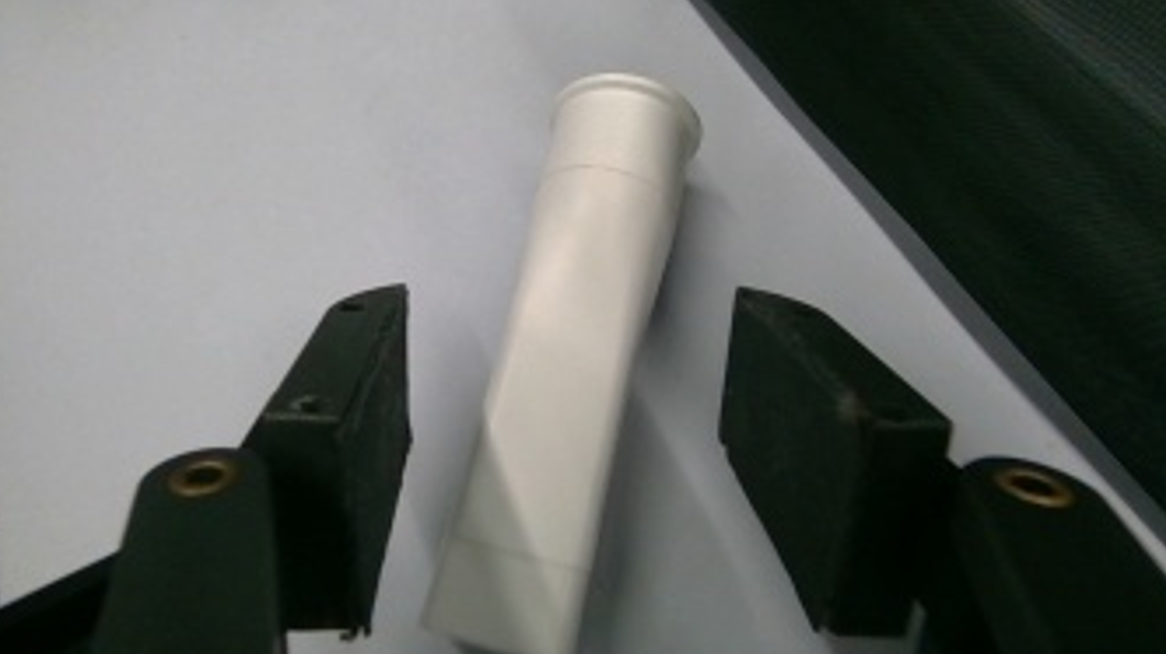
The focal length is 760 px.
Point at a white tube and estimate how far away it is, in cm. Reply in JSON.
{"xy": [505, 599], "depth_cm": 9.5}
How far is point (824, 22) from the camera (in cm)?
15.7
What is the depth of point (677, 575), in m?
0.113
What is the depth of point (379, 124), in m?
0.160
